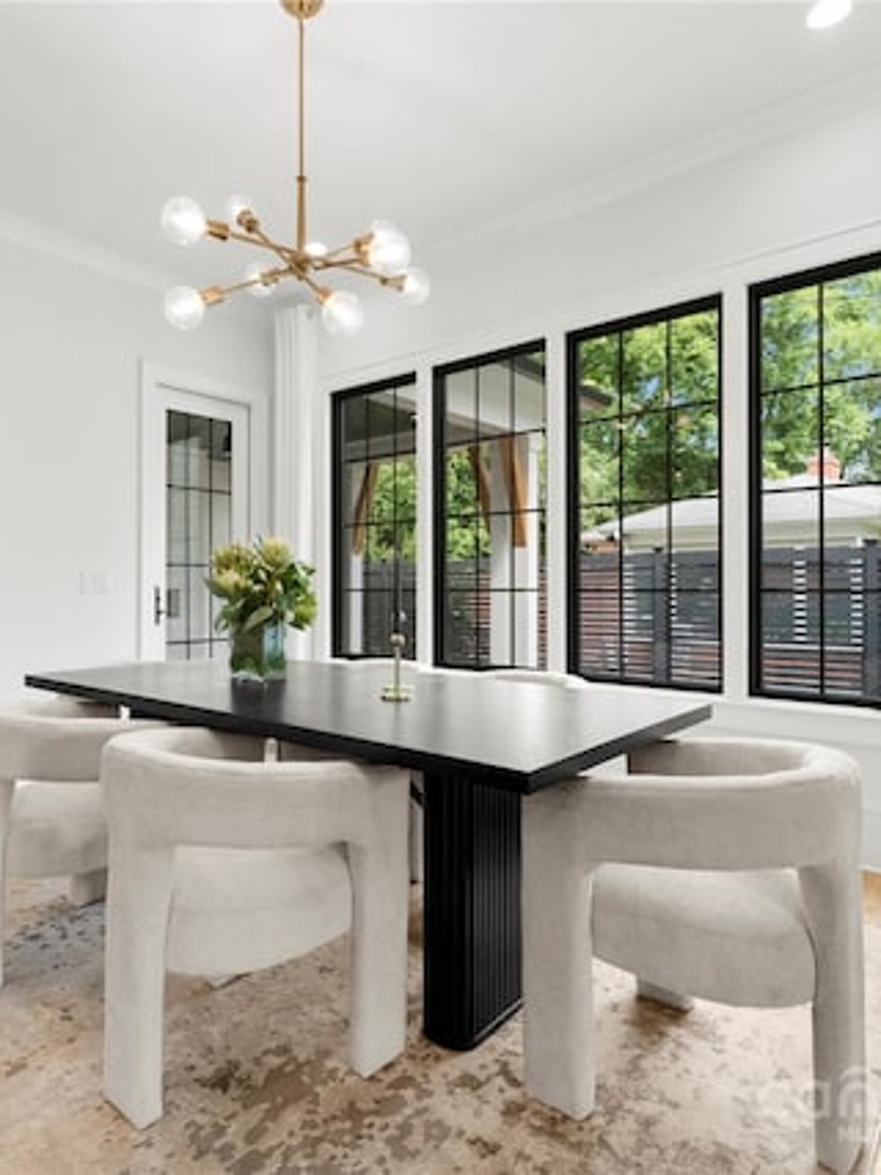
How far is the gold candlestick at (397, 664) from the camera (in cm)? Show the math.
Edges: (401, 626), (391, 702)
True span ~ 20.9 cm
Span in pixels = sqrt((401 - 391)**2 + (702 - 626)**2) = 77 px
Focal length ~ 780 px
Depth = focal length * true span / span in pixels = 780 * 20.9 / 77 = 211.7 cm
